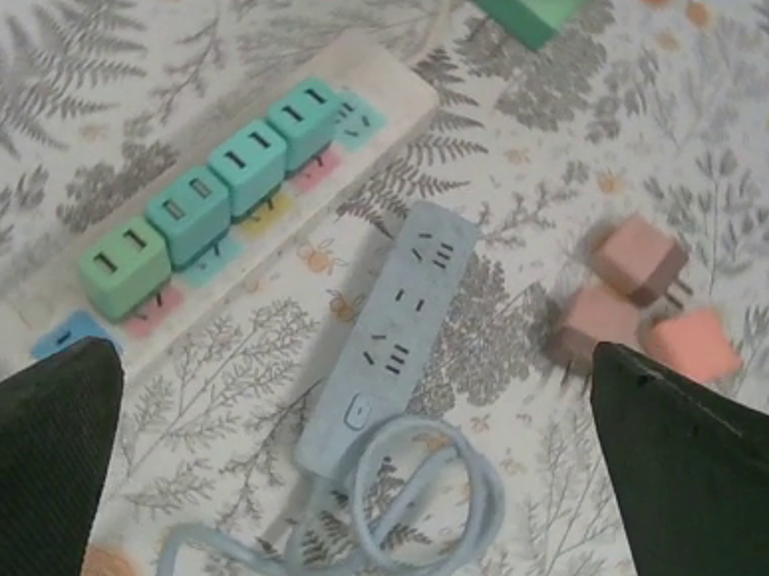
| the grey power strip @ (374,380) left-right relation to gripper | Right |
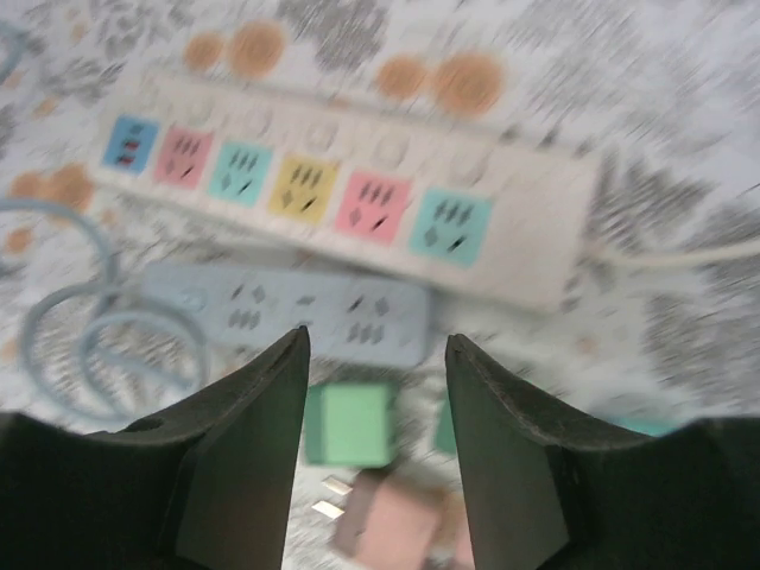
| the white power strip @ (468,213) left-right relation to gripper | Right |
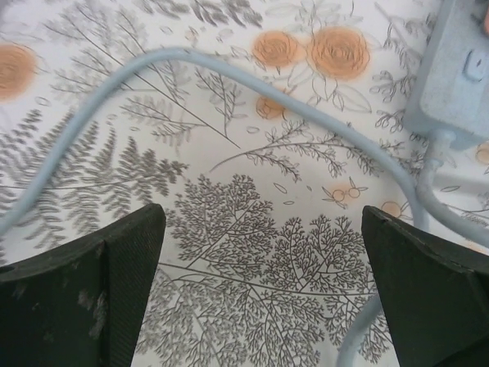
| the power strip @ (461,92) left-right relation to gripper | Right |
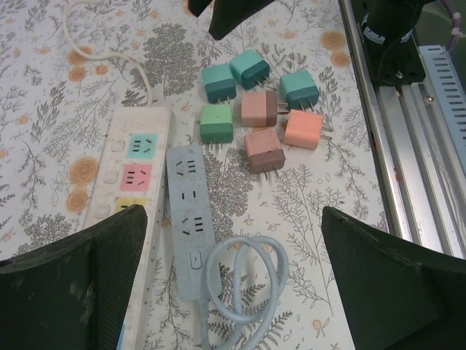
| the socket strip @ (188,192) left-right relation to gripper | Left |
